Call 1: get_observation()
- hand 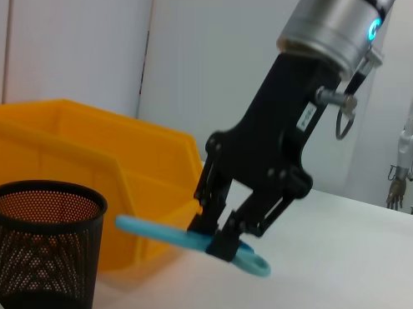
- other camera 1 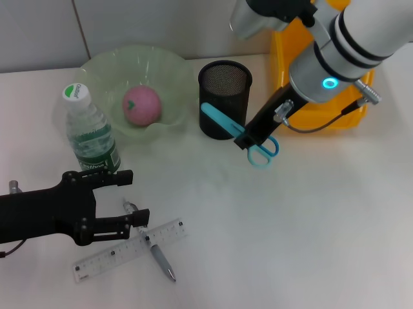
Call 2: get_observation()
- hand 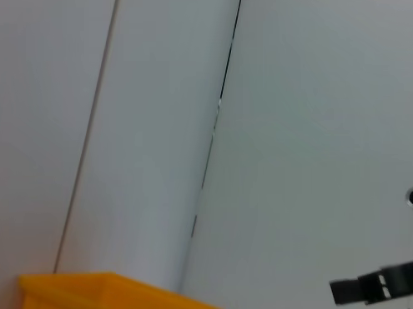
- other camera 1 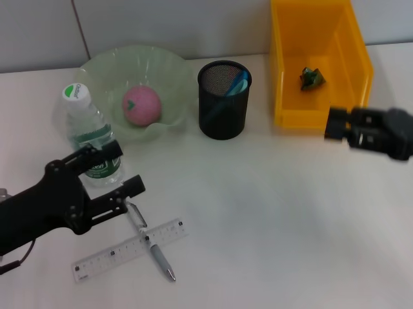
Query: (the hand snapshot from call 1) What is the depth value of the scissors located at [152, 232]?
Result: About 354 millimetres.
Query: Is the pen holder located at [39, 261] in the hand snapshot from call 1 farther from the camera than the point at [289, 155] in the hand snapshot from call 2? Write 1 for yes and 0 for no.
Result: 0
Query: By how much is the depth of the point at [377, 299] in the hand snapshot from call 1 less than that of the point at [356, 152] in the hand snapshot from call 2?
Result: 360 millimetres.
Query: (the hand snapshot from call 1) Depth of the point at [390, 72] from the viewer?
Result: About 2478 millimetres.
